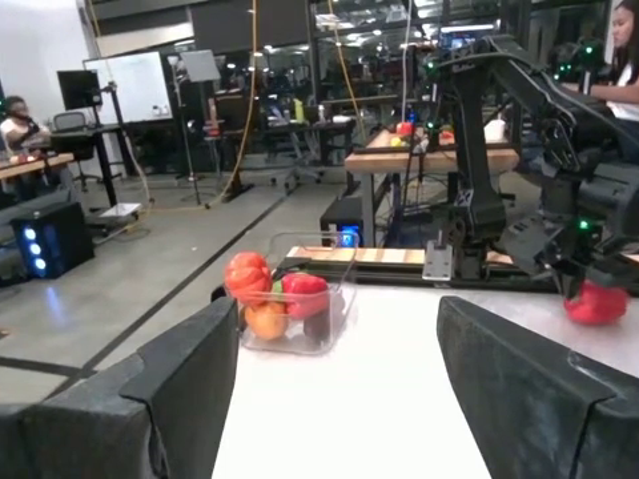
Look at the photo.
> What's the distance to the pepper near (x=593, y=302) from the camera position? Answer in a sentence.
The distance from the camera to the pepper near (x=593, y=302) is 63 centimeters.
> distance from camera to point (x=336, y=449)? Answer in a sentence.
The distance between the lens and point (x=336, y=449) is 48 centimeters.
> i need the depth for point (x=195, y=111)
Answer in a sentence.
The depth of point (x=195, y=111) is 453 centimeters.
